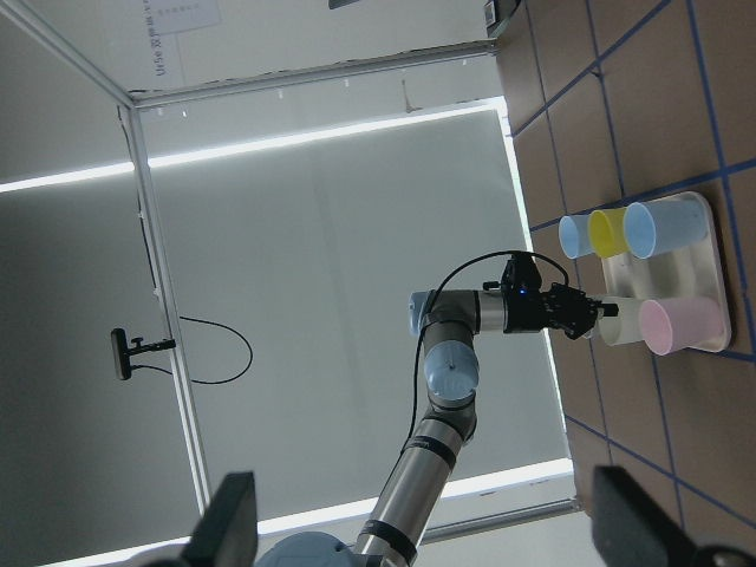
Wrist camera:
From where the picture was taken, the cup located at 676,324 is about 0.709 meters away.
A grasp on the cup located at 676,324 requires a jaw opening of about 0.066 meters.
